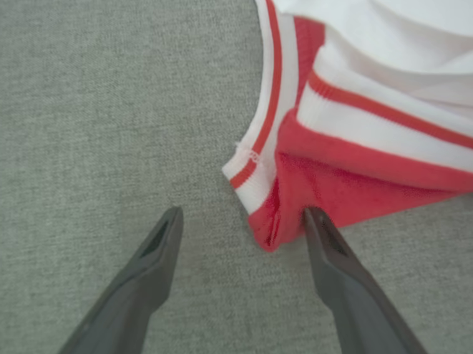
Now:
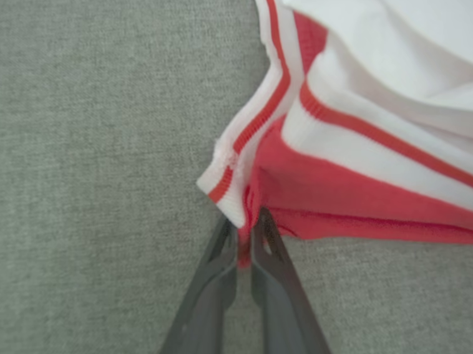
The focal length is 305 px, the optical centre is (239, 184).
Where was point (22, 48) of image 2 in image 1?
[53, 41]
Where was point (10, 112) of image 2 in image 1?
[44, 96]
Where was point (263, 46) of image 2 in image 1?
[260, 29]
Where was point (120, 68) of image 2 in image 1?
[137, 55]
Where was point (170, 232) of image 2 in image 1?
[183, 191]
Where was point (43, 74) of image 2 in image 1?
[71, 63]
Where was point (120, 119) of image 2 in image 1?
[138, 98]
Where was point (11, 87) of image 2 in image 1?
[45, 75]
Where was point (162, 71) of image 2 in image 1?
[173, 56]
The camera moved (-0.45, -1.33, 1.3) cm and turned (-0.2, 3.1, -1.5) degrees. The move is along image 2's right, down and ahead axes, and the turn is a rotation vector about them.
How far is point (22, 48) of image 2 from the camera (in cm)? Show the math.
Match in image 1: (53, 41)
Lens distortion: too large to triangulate
Depth by eye ≈ 11.0 cm
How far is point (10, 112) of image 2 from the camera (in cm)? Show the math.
Match in image 1: (44, 96)
Lens distortion: too large to triangulate
Depth by eye ≈ 10.2 cm
